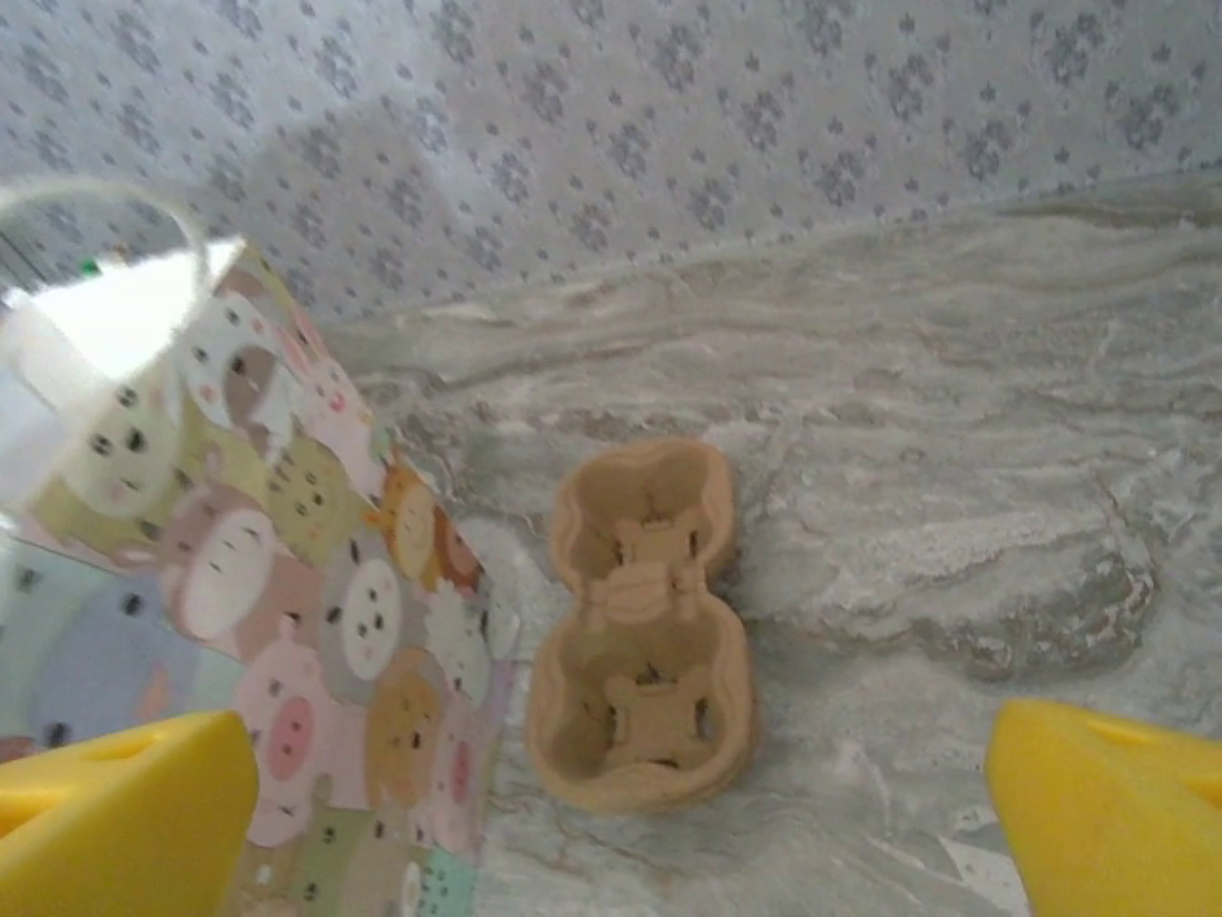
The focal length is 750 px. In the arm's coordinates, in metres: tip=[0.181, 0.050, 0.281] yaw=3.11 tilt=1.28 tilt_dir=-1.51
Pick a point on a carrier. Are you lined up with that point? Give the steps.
Carrier: at (646, 631)
Spot straight below the gripper: below the image
Error right in the image ≈ -0.052 m
Error up in the image ≈ 0.172 m
Image right, in the arm's axes = (cos(yaw), sin(yaw)) = (cos(3.11), sin(3.11)) = (-1.000, 0.032)
Image up, in the arm's axes = (-sin(yaw), cos(yaw)) = (-0.032, -1.000)
Move = error right × image right + error up × image up = -0.052 × (-1.000, 0.032) + 0.172 × (-0.032, -1.000) = (0.046, -0.174) m
New position = tip + move = (0.181, 0.050) + (0.046, -0.174) = (0.227, -0.124) m
Distance to move = √(0.046² + (-0.174)²) = 0.180 m
Lined up (within 0.02 m)? 0.180 ≥ 0.02, so no
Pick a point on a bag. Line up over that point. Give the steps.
Bag: at (249, 574)
Spot straight below the gripper: below the image
Error right in the image ≈ -0.147 m
Error up in the image ≈ 0.110 m
Image right, in the arm's axes = (cos(yaw), sin(yaw)) = (cos(3.11), sin(3.11)) = (-1.000, 0.032)
Image up, in the arm's axes = (-sin(yaw), cos(yaw)) = (-0.032, -1.000)
Move = error right × image right + error up × image up = -0.147 × (-1.000, 0.032) + 0.110 × (-0.032, -1.000) = (0.143, -0.115) m
New position = tip + move = (0.181, 0.050) + (0.143, -0.115) = (0.324, -0.065) m
Distance to move = √(0.143² + (-0.115)²) = 0.184 m
Lined up before the move (within 0.02 m)? 0.184 ≥ 0.02, so no
